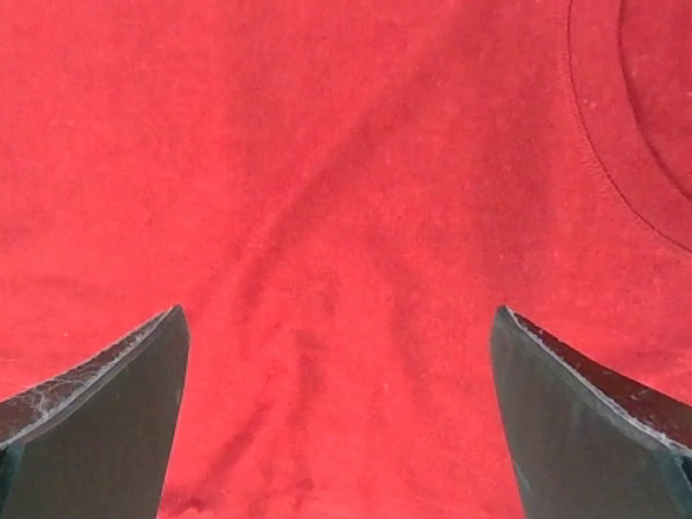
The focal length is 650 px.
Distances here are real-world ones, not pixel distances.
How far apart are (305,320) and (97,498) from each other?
0.686ft

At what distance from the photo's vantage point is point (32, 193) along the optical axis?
328 millimetres

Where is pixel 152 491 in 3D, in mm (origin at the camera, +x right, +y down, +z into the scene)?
(-37, 44, 124)

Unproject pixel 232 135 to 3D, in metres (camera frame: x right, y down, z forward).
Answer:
(-0.053, -0.058, 0.301)

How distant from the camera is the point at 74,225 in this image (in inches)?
12.82

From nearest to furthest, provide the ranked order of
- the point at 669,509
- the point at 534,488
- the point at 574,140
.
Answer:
1. the point at 669,509
2. the point at 534,488
3. the point at 574,140

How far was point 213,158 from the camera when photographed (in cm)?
30.4

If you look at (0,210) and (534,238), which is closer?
(534,238)

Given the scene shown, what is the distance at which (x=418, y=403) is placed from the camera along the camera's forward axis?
300 mm

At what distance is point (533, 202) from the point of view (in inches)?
10.84

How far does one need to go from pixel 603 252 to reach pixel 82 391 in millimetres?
230

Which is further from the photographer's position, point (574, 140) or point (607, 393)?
point (574, 140)

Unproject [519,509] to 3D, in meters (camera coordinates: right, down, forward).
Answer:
(0.079, 0.113, 0.296)

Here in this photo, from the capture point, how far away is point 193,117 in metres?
0.303

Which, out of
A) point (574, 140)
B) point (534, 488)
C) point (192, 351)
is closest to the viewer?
point (534, 488)

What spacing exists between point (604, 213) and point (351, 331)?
121mm

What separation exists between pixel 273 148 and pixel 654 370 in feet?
0.628

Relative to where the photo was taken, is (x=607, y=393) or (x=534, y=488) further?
(x=534, y=488)

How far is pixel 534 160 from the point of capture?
273 mm

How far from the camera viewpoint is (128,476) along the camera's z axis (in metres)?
0.110

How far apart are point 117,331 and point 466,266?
0.177 meters

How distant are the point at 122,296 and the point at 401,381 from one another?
0.474ft

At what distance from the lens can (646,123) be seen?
262 mm
